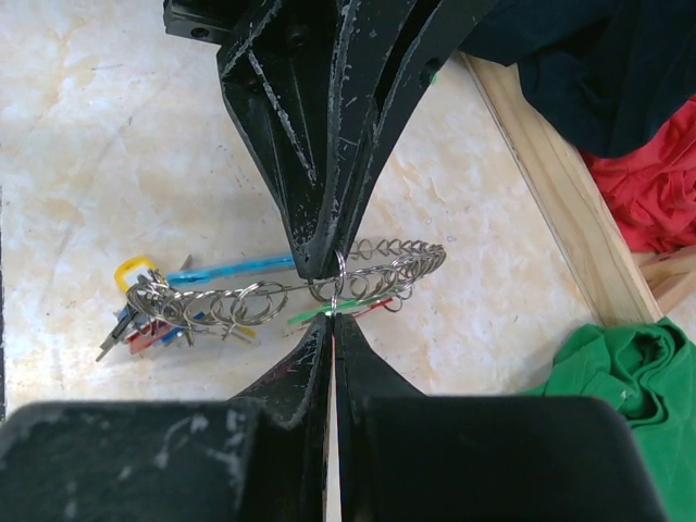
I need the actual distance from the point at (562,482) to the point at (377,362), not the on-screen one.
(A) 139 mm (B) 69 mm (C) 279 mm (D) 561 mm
(B) 69 mm
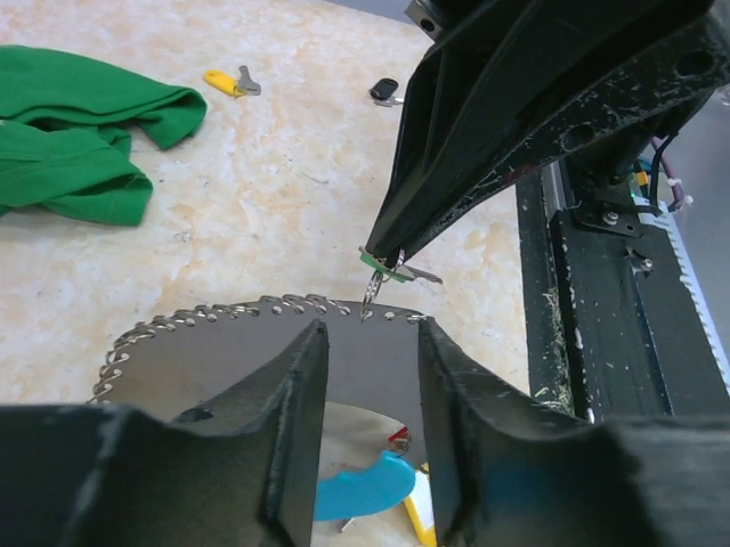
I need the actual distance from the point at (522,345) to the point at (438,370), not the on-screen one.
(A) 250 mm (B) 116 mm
(A) 250 mm
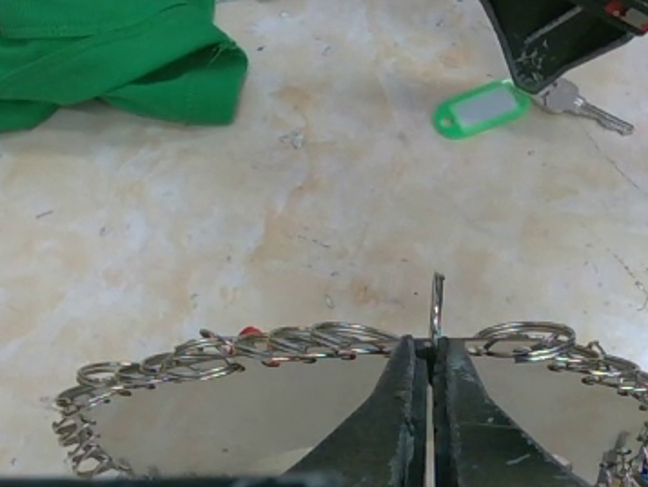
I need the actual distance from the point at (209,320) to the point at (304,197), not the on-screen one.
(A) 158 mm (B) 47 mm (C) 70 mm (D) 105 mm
(C) 70 mm
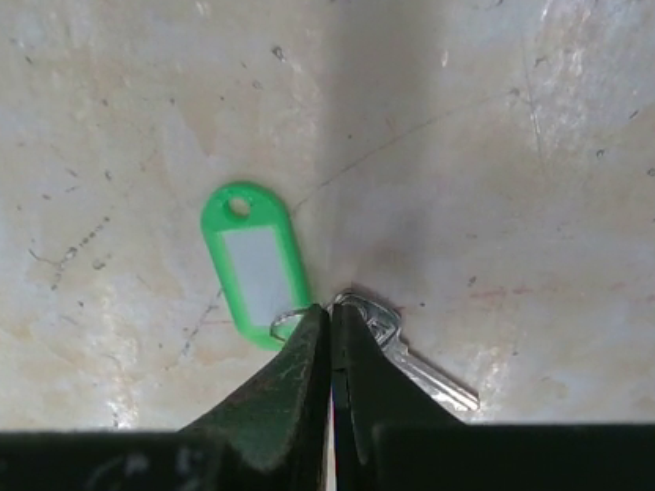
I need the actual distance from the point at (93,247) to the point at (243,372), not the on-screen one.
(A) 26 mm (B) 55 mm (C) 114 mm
(B) 55 mm
